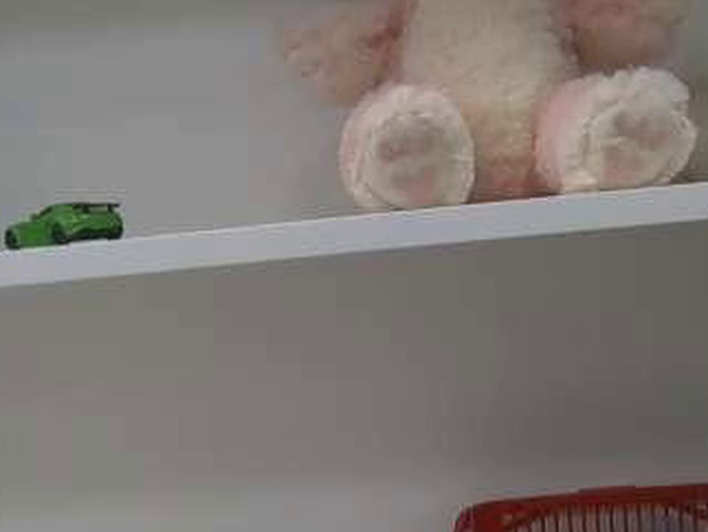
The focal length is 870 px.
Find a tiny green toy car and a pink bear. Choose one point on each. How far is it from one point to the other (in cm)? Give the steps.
Tiny green toy car: at (64, 225), depth ≈ 47.6 cm
Pink bear: at (493, 71), depth ≈ 50.4 cm
Gap across the image ≈ 25.8 cm
Depth gap = 50.4 − 47.6 = 2.8 cm
Straight-line distance = √(gap across the image² + depth gap²) = √(25.8² + 2.8²) = 26.0 cm
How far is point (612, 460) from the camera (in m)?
0.70
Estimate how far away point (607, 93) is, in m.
0.44
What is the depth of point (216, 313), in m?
0.69
